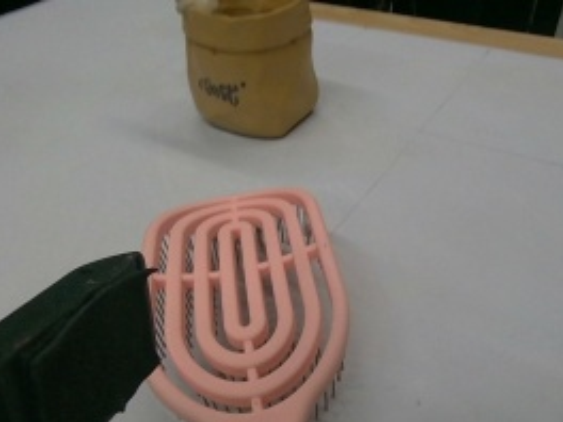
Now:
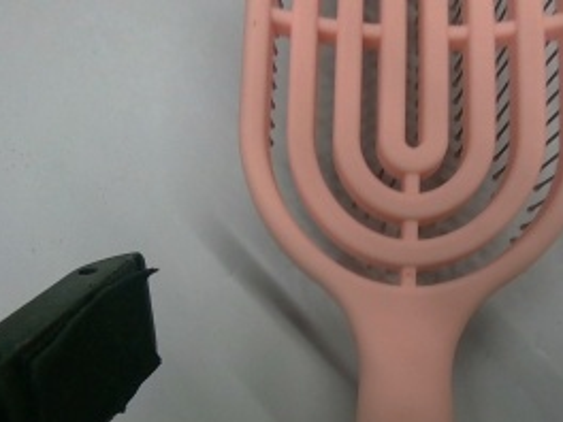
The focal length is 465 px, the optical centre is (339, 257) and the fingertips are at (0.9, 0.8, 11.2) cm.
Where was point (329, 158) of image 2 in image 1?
[196, 349]
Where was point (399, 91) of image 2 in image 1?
[233, 302]
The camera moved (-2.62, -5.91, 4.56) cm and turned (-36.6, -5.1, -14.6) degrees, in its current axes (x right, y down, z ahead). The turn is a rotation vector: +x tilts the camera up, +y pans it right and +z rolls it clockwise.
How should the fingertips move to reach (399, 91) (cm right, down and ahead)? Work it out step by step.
Match in image 1: (233, 302)
Lens distortion: small
Without the rotation = (233, 302) rotated by (36.6, 5.1, 14.6) degrees = (296, -48)
Parallax in y = -48 - 91 = -139 px
Pixels from centre = -48 - 257 = -305 px
Depth = (focal length × move down - pixels from centre × move ahead) / parallax = (465 × (-5.91) - (-305) × 4.56) / (-139) = (-2748.15 - (-1390.8)) / (-139) = -1357.35 / (-139) = 9.8 cm
Right of the camera = (x - centre x) × depth / focal length = (399 - 339) × 9.8 / 465 = 1.3 cm
Down from the camera = (y - centre y) × depth / focal length = (91 - 257) × 9.8 / 465 = -3.5 cm
From the fingertips = (right, down, depth) - fingertips = (1.3, -3.5, 9.8) - (0.9, 0.8, 11.2) = (0.4, -4.3, -1.4) cm
Would the fingertips close on that exact spot? no
